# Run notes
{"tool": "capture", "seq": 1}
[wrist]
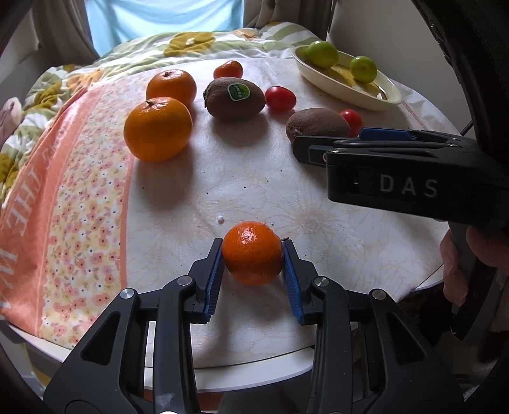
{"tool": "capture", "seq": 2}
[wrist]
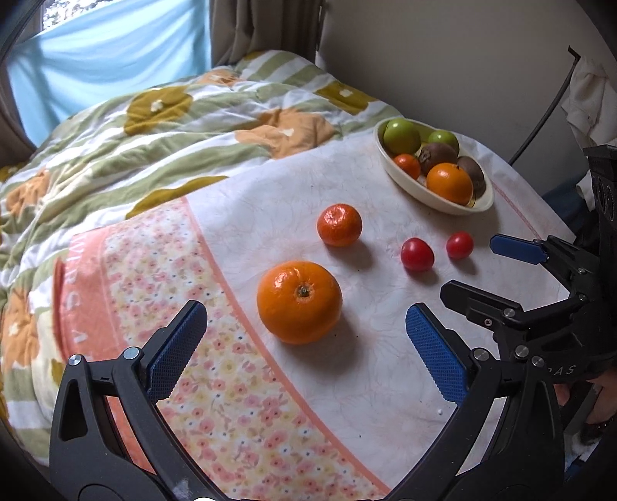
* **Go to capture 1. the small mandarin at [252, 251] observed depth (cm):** 9.3
